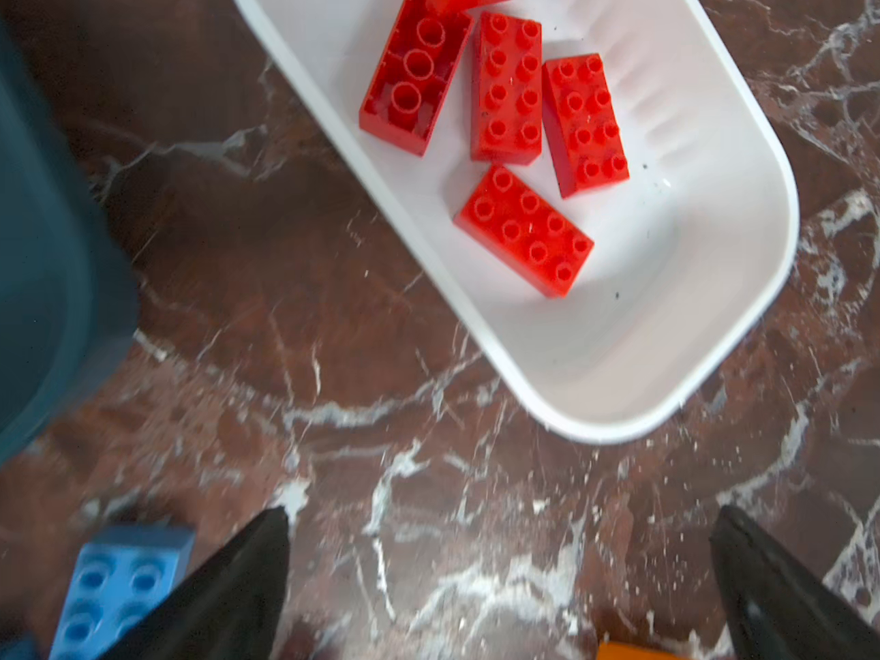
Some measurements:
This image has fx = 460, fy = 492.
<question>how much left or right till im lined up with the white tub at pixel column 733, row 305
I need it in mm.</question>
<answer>107 millimeters right</answer>
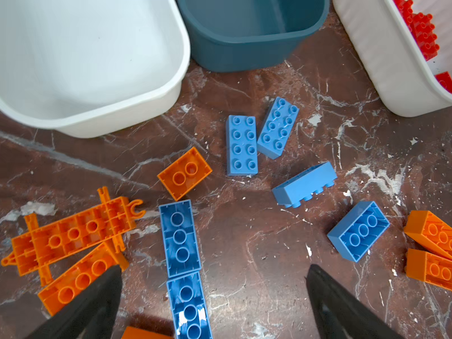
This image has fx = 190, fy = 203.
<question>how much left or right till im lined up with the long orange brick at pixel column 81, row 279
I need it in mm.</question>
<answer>119 millimeters left</answer>
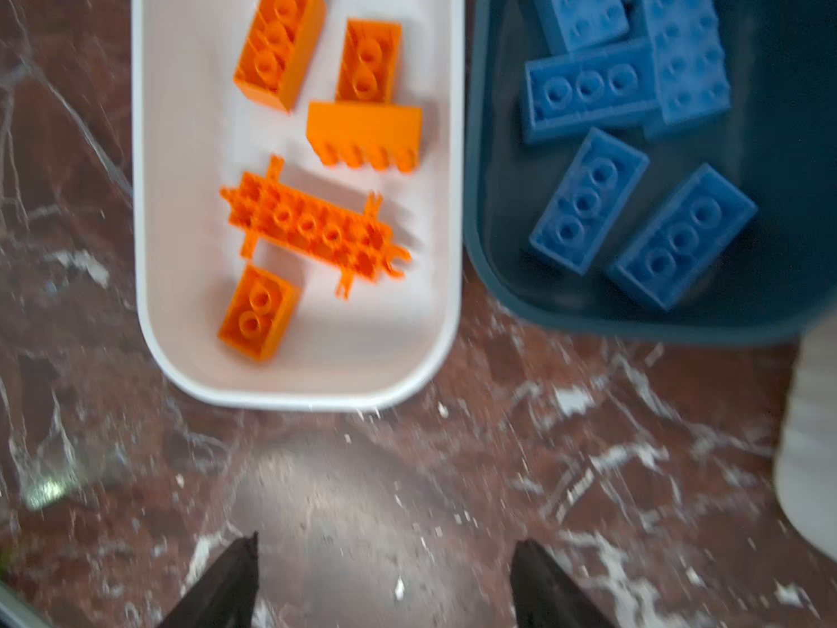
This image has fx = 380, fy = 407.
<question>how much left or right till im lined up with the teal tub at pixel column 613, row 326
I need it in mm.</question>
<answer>102 millimeters right</answer>
